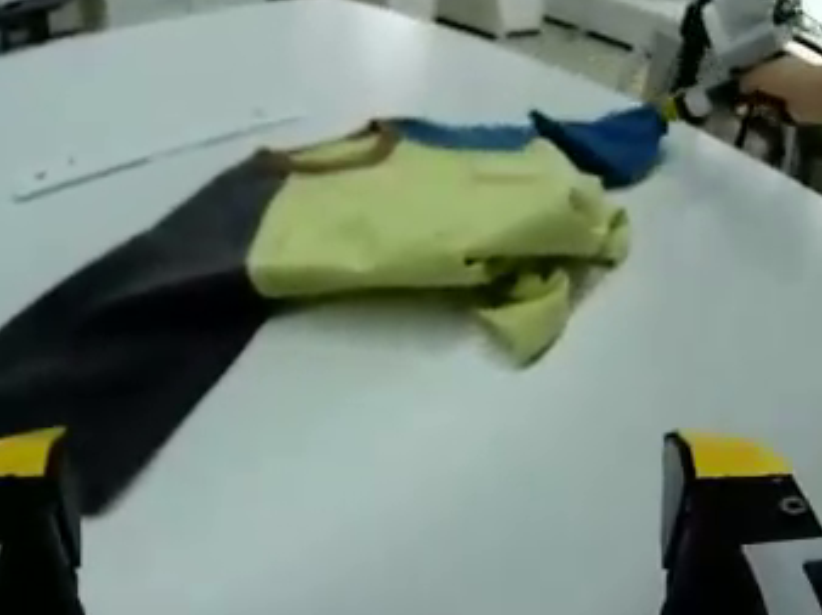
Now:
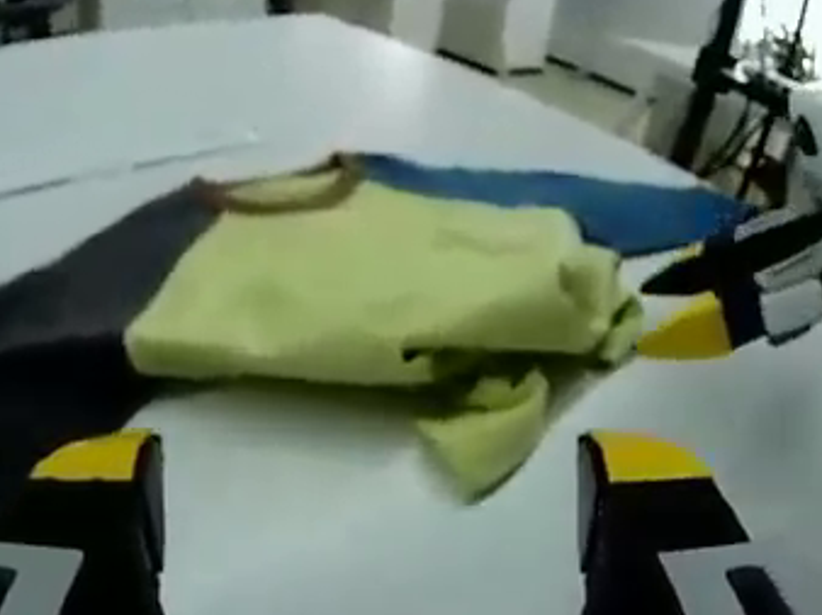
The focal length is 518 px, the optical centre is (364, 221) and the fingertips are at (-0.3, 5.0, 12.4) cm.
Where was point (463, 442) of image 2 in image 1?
[512, 323]
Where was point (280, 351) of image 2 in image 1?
[375, 266]
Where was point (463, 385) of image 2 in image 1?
[506, 283]
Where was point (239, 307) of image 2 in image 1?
[332, 239]
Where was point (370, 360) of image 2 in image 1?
[441, 268]
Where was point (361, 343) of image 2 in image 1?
[433, 256]
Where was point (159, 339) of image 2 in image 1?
[277, 267]
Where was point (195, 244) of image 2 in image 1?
[273, 201]
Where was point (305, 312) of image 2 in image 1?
[384, 237]
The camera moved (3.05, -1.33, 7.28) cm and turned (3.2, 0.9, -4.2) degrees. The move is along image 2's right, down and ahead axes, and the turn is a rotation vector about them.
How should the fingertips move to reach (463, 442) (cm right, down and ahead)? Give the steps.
Match in image 1: (512, 323)
Lens distortion: too large to triangulate
Estimated depth: about 19.1 cm
Right of the camera: about 4.0 cm
Down from the camera: about 8.9 cm
Offset = (right, down, depth) - fingertips = (4.0, 8.9, 19.1) - (-0.3, 5.0, 12.4) = (4.3, 3.9, 6.7) cm
Is that point where the fingertips would close? no
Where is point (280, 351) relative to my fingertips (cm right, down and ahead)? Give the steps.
Match in image 1: (375, 266)
Lens distortion: small
With the camera's turn undone = (375, 266) rotated by (-3.2, -0.9, 4.2) degrees = (363, 296)
Disparity in x = 363 - 280 = 83 px
Pixels from centre = 363 - 364 = -1 px
Depth = (focal length * move right - pixels from centre * move ahead) / disparity = (518 * 3.05 - (-1) * 7.28) / 83 = (1579.9 - (-7.28)) / 83 = 1587.18 / 83 = 19.1 cm
Right of the camera: about -3.2 cm
Down from the camera: about 5.0 cm
Offset = (right, down, depth) - fingertips = (-3.2, 5.0, 19.1) - (-0.3, 5.0, 12.4) = (-2.9, 0.0, 6.7) cm
Is that point where the fingertips would close? no
